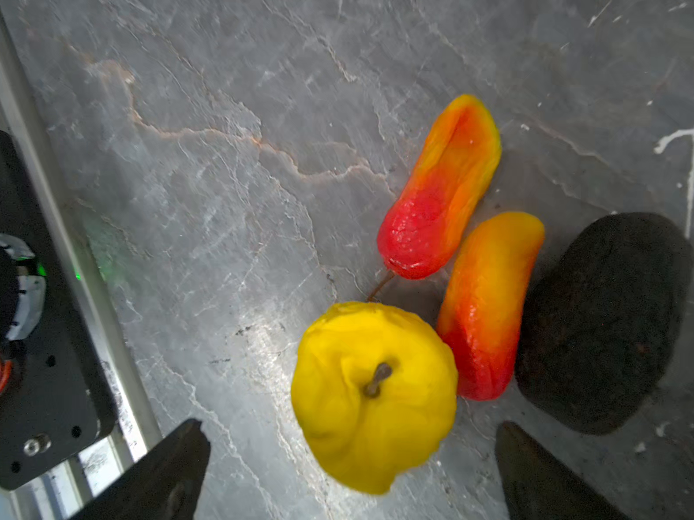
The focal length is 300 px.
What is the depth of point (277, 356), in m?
0.17
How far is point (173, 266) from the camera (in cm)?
17.7
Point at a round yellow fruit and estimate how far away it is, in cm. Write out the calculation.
Pixel: (373, 394)
Edges: (309, 447), (435, 331)
Size in the image = √((435 − 309)² + (447 − 331)²) = 171 px
Actual size ≈ 5.7 cm
Distance from the camera = focal length × actual size / size in the image = 300 × 5.7 / 171 = 10.0 cm
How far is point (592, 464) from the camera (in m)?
0.15
